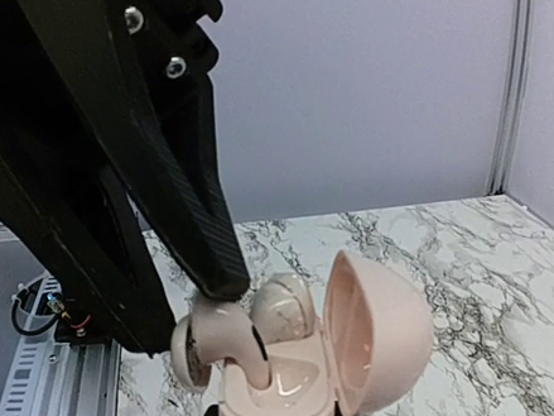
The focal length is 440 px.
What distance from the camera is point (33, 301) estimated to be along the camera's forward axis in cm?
49.8

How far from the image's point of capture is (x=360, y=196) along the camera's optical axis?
0.806 metres

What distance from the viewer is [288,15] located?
0.639 metres

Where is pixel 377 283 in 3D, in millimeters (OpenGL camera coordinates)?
(18, -13, -75)

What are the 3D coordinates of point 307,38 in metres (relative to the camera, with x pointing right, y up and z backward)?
(0.049, 0.271, -0.661)

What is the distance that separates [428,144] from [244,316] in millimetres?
788

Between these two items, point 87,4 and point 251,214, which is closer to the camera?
point 87,4

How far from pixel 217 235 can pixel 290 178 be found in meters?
0.679

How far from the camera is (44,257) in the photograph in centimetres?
7.7

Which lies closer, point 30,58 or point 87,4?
point 87,4

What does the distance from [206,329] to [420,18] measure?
75.3 cm

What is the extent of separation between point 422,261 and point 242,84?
385 millimetres

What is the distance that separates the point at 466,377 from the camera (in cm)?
39.9

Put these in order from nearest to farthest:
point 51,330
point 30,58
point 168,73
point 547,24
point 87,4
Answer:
point 87,4
point 30,58
point 168,73
point 51,330
point 547,24

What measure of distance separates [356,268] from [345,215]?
647 millimetres

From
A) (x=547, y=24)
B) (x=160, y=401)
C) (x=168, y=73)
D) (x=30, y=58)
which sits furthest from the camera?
(x=547, y=24)

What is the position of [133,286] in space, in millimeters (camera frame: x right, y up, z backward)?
(-31, -17, -88)

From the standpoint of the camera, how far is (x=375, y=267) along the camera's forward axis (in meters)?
0.081

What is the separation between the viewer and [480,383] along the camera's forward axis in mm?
390

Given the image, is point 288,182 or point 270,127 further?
point 288,182

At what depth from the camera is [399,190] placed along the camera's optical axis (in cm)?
82.1

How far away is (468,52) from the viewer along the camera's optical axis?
0.733 metres

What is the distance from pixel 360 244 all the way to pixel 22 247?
20.97 inches
